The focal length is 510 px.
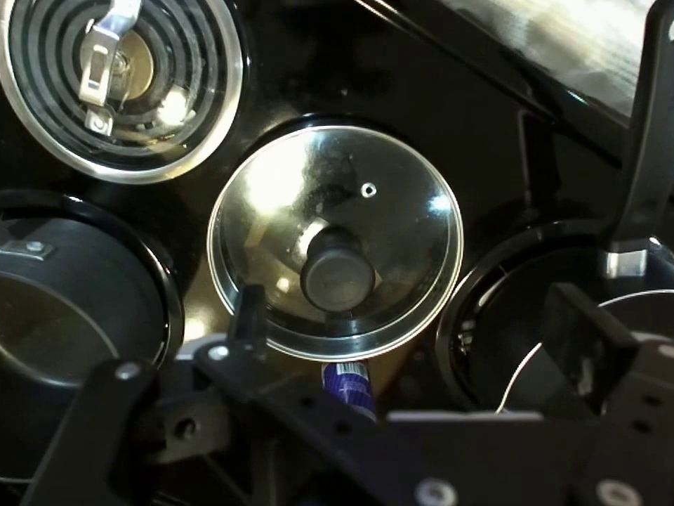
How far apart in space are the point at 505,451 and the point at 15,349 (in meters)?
0.487

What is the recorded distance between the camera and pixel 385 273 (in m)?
0.452

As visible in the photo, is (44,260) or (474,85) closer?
(44,260)

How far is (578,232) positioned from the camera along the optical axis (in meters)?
0.444

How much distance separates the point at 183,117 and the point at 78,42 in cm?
8.8

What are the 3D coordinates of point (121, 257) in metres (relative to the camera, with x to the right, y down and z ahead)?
(-0.171, 0.004, 0.400)

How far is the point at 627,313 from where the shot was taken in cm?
45.5

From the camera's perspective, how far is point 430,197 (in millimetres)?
410

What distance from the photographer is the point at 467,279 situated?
18.01 inches

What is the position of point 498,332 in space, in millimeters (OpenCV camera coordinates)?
(131, 65, 425)

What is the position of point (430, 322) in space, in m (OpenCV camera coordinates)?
(0.085, 0.064, 0.476)

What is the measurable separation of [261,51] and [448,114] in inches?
5.94

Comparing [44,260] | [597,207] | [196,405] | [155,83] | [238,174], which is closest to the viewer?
[196,405]

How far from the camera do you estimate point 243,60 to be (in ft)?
1.222

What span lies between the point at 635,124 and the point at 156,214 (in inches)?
13.82

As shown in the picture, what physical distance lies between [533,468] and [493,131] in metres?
0.367

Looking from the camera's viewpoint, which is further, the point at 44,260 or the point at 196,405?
the point at 44,260

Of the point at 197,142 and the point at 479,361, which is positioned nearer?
the point at 197,142

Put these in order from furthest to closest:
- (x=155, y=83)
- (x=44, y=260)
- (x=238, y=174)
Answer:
(x=238, y=174)
(x=155, y=83)
(x=44, y=260)

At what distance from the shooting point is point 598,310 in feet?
0.465

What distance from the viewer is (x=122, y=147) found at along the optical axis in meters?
0.391

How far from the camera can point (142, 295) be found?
1.311ft

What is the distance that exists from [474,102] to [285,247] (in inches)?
7.52
